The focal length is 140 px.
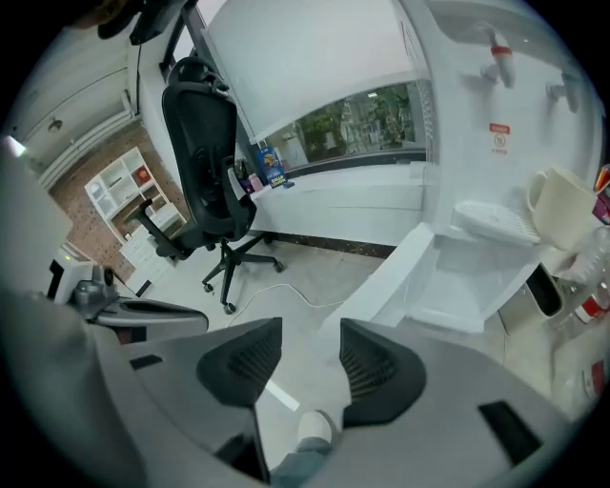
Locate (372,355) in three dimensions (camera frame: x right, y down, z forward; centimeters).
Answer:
(3.3, 5.7, 6.0)

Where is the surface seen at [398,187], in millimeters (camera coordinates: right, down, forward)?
(315, -205, 429)

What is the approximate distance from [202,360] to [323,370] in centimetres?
56.0

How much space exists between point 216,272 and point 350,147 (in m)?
1.22

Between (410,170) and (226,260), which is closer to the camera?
(410,170)

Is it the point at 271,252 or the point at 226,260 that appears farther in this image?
the point at 271,252

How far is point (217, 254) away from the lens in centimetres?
140.7

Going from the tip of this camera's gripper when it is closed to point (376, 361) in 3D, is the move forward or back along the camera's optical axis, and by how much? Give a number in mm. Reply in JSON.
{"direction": "back", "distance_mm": 50}

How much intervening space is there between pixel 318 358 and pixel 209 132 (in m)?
1.03

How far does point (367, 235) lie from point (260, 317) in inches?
26.19

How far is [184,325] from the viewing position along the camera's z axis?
9.7 centimetres

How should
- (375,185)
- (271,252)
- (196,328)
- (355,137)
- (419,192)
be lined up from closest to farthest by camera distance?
(196,328) < (419,192) < (375,185) < (355,137) < (271,252)

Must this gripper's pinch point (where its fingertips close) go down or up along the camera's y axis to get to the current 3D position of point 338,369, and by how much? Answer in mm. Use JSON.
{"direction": "down", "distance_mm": 375}

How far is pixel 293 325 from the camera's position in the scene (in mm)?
587

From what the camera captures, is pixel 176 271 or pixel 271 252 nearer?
pixel 271 252

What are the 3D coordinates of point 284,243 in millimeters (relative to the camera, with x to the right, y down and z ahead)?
(-181, -22, 1094)

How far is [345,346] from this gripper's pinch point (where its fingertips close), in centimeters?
4.2

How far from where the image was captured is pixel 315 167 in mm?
858

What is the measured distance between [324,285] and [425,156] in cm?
79.3

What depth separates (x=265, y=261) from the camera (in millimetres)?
863

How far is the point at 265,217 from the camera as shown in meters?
1.03

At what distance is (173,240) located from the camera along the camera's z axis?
1.781ft

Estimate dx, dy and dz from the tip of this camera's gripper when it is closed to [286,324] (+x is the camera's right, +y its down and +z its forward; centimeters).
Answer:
(-9.1, 30.2, 49.5)

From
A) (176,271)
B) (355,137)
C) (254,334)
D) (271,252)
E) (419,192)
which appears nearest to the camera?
(254,334)

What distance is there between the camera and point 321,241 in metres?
0.87

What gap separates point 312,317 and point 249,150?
127.7cm

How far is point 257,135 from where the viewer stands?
956 mm
